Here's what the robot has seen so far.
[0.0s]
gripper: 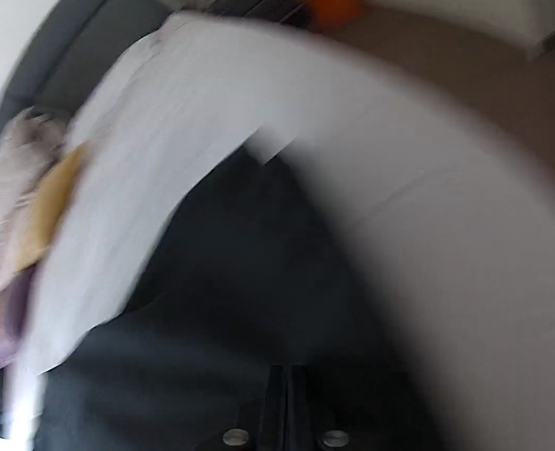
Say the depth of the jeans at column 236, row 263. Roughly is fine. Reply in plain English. The range from the camera to the jeans at column 236, row 263 is 0.15 meters.
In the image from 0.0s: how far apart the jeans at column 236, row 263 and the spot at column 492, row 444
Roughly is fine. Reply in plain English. The real-world distance between the jeans at column 236, row 263 and the spot at column 492, row 444 is approximately 0.13 meters.
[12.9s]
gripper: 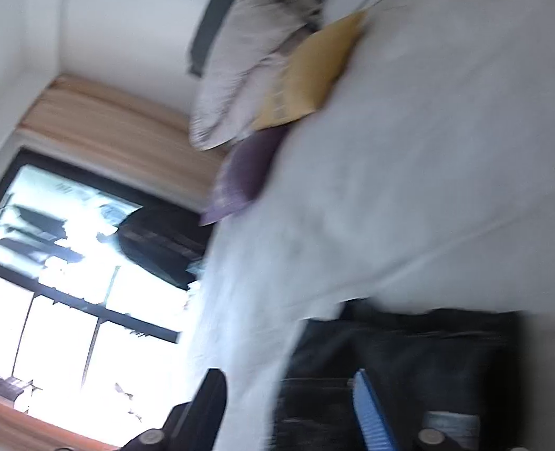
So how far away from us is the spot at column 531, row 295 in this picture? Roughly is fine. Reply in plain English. The depth at the spot at column 531, row 295 is 0.16 meters.
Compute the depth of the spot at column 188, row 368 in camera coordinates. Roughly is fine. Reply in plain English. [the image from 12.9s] Relative to the camera, the spot at column 188, row 368 sits at a depth of 0.90 meters.
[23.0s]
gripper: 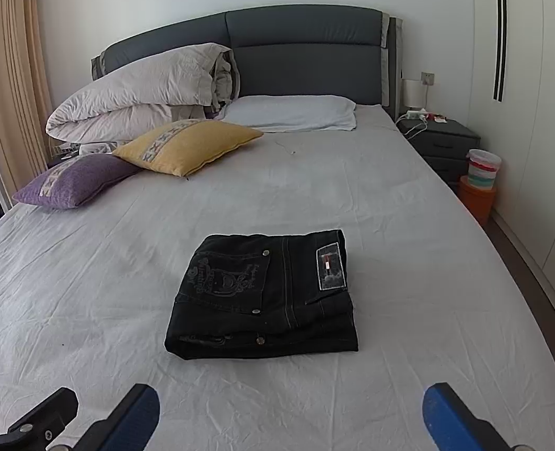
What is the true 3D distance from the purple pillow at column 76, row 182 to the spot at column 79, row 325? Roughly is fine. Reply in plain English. The vector from the purple pillow at column 76, row 182 to the spot at column 79, row 325 has a length of 0.61 meters.
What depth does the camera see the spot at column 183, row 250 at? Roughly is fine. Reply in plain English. Along the camera's viewing axis, the spot at column 183, row 250 is 0.61 meters out.
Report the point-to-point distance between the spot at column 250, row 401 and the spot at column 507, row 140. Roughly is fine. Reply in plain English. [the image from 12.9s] The spot at column 250, row 401 and the spot at column 507, row 140 are 0.50 meters apart.
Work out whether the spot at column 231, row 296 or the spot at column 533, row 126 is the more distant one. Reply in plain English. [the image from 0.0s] Of the two, the spot at column 231, row 296 and the spot at column 533, row 126, the farther is the spot at column 533, row 126.
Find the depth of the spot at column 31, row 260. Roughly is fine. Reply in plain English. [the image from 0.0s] The spot at column 31, row 260 sits 0.90 meters from the camera.
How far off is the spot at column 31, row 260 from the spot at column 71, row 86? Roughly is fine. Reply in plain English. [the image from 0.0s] The distance from the spot at column 71, row 86 to the spot at column 31, row 260 is 1.10 meters.
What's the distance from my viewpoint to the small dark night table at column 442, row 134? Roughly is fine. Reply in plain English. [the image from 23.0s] The estimated depth of the small dark night table at column 442, row 134 from the camera is 1.60 meters.
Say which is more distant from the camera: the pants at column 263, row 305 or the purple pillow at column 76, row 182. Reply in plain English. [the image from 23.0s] Of the pants at column 263, row 305 and the purple pillow at column 76, row 182, the one sitting further away is the purple pillow.
